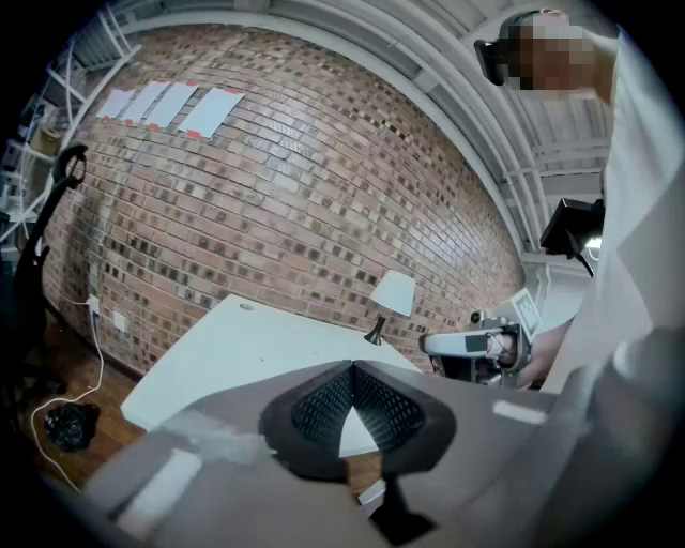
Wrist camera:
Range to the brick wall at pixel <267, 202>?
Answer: 24.3in
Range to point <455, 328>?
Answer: 49.7in
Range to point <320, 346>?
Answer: 20.6in
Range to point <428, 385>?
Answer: 2.5in
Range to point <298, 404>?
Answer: 2.4in
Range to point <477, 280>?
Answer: 51.5in
